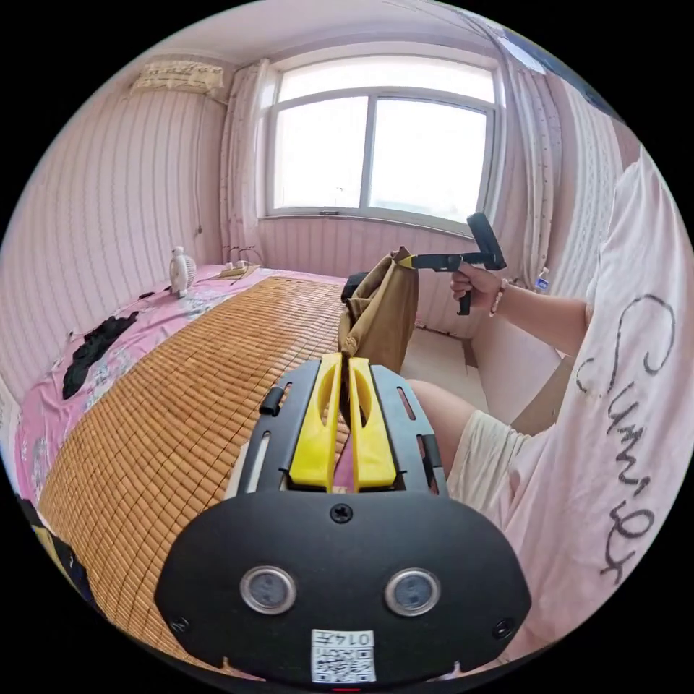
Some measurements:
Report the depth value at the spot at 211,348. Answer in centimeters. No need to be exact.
about 71 centimeters
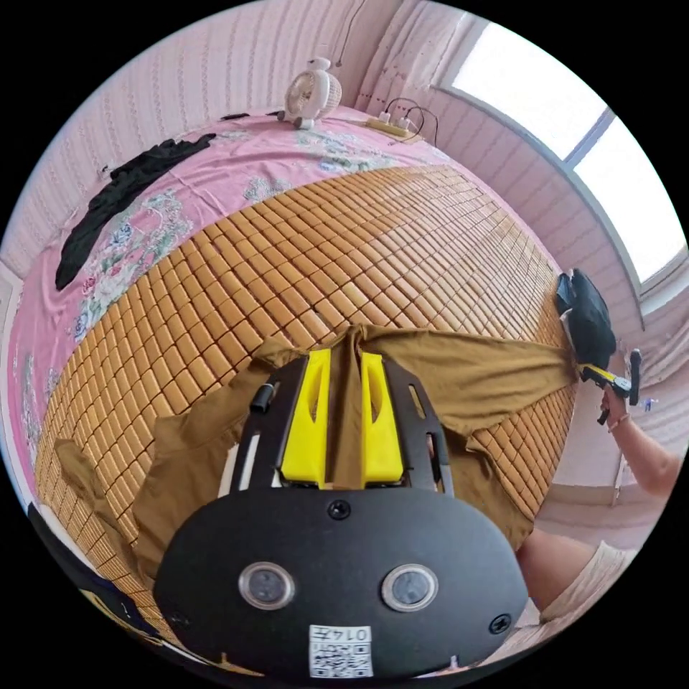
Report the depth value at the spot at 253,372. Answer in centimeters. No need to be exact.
about 25 centimeters
